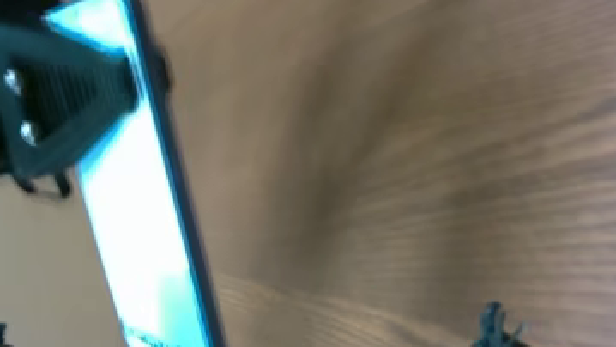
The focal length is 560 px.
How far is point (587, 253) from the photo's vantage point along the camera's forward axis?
276mm

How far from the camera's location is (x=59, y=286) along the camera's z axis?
0.90 m

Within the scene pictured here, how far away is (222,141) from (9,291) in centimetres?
47.9

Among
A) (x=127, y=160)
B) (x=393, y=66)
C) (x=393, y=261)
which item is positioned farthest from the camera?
(x=393, y=66)

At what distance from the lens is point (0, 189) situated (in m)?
0.86

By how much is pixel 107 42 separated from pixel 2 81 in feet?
0.20

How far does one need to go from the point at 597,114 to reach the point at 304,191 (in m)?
0.26

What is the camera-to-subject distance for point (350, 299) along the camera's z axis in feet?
1.37

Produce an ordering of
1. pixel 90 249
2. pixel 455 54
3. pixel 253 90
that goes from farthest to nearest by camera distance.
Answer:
pixel 90 249 → pixel 253 90 → pixel 455 54

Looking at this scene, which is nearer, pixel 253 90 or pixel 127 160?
pixel 127 160

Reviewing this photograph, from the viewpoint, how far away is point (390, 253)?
38.9 cm

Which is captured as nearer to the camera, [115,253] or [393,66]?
[115,253]

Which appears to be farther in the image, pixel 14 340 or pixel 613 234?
pixel 14 340

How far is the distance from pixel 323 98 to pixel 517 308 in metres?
0.24

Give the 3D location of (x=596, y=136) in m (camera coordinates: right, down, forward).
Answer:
(0.135, -0.018, 0.279)

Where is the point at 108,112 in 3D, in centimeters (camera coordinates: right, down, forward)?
(-6.7, -2.0, 18.1)

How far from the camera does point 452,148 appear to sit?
353mm

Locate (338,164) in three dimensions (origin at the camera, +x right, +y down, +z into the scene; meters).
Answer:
(0.023, -0.008, 0.452)

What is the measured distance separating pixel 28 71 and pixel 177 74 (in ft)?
2.16

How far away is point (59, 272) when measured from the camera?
89.8cm

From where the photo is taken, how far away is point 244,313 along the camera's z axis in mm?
555

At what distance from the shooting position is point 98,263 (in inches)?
36.99

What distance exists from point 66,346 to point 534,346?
0.81 meters
